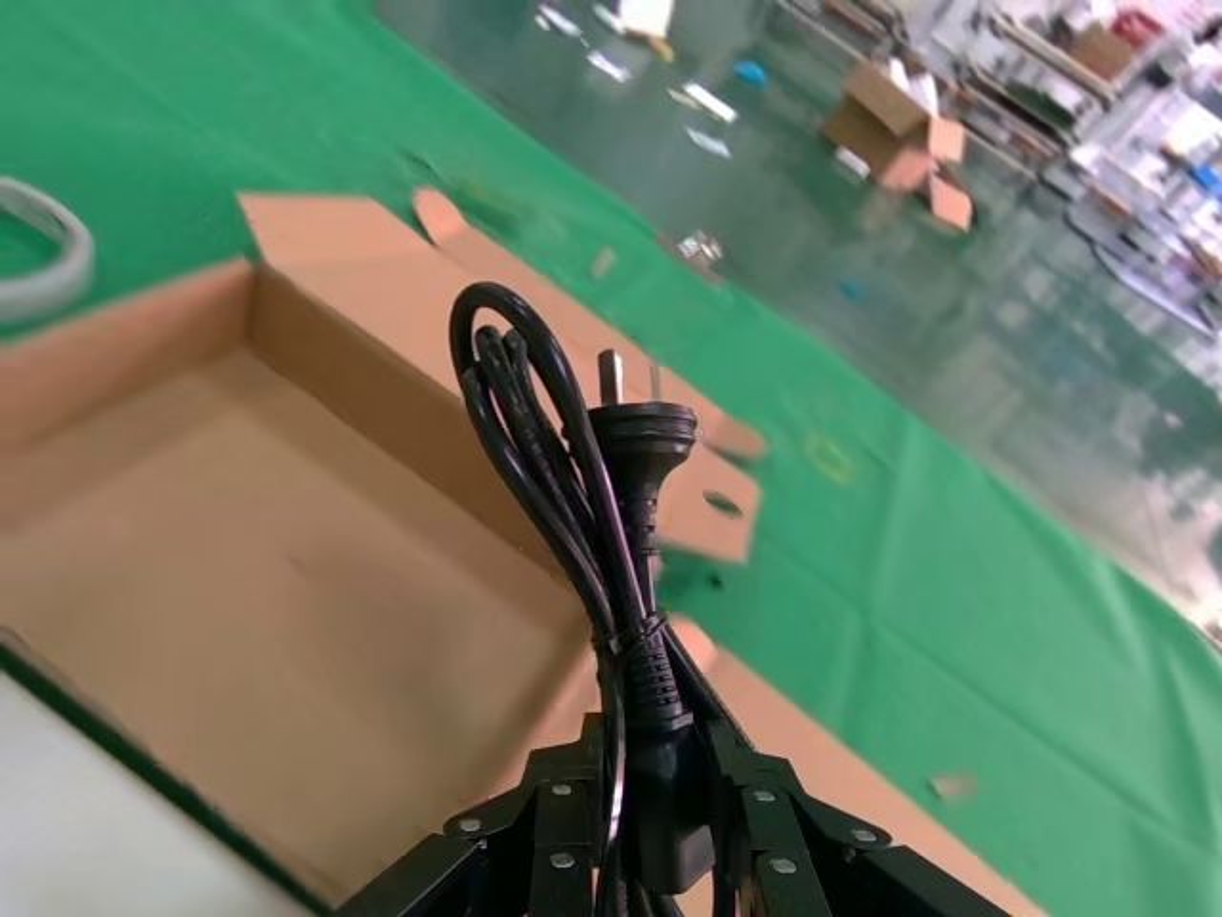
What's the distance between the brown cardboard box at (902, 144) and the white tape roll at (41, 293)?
~413.3 centimetres
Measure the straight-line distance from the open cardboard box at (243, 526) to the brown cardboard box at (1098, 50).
~713.3 centimetres
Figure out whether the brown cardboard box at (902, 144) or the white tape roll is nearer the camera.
The white tape roll
